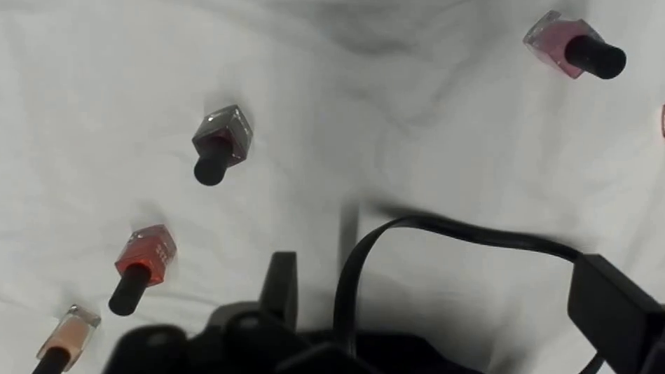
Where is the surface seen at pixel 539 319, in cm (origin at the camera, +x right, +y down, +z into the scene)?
(18.3, 11.7, 44.9)

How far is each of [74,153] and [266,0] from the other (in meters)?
0.175

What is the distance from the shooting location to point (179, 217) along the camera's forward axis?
0.395m

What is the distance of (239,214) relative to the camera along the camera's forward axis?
15.56 inches

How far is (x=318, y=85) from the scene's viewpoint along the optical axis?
354mm

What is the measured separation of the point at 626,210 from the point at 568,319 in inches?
4.38

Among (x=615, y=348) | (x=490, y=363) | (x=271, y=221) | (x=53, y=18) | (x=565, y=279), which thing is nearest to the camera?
(x=615, y=348)

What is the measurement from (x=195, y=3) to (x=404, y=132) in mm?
164

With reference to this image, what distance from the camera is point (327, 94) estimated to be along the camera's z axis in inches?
14.07

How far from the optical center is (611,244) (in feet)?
1.368

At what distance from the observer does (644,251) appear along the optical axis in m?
0.421

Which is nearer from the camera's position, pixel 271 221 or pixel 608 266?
pixel 608 266

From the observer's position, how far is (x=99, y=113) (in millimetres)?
357

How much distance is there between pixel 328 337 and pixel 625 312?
1.113ft

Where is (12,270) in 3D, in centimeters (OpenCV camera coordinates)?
(-25.2, 6.6, 40.8)

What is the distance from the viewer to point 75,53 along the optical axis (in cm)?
33.9

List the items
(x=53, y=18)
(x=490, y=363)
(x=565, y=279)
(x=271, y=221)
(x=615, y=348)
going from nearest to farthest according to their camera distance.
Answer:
(x=615, y=348), (x=53, y=18), (x=271, y=221), (x=565, y=279), (x=490, y=363)

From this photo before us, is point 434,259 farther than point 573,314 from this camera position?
Yes

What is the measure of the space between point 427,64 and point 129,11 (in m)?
0.196

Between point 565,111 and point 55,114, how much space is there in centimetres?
35.8

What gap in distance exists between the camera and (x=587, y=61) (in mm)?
285

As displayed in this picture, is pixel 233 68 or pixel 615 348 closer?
pixel 615 348

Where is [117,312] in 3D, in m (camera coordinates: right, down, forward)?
(-0.139, 0.081, 0.331)
